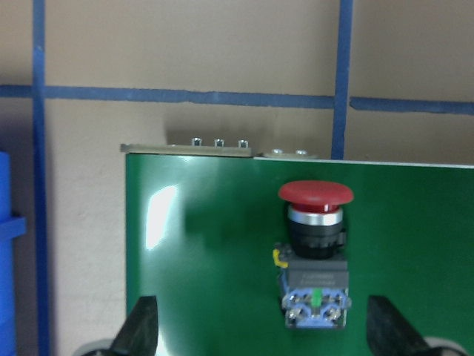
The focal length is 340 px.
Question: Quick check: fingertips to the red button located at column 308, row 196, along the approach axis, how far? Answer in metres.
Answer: 0.048m

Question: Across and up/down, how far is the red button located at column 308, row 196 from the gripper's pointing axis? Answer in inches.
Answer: right 1.1in and up 1.7in

